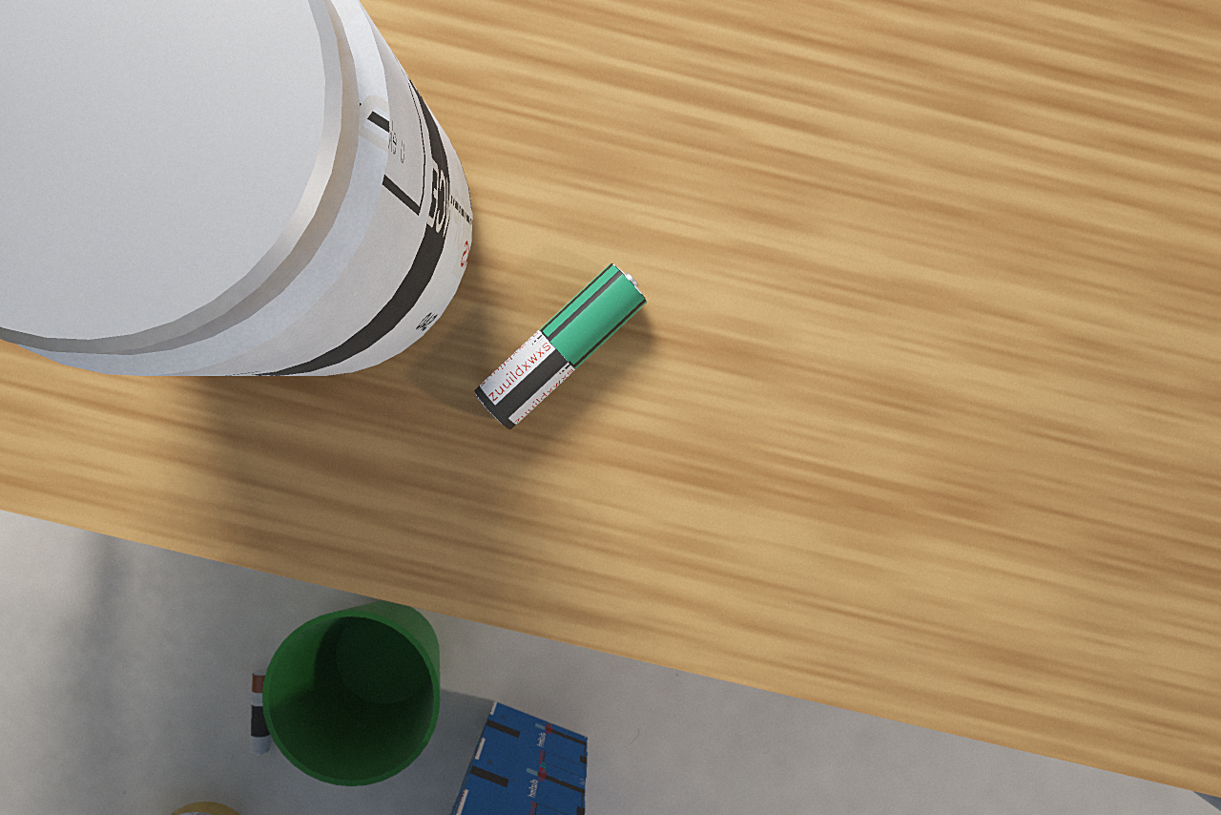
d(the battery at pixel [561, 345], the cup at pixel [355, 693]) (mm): 389
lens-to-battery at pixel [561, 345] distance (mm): 278
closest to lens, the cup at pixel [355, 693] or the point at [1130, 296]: point at [1130, 296]
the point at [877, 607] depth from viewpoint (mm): 295
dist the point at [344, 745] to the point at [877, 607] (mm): 351
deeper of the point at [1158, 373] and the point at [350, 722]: point at [350, 722]
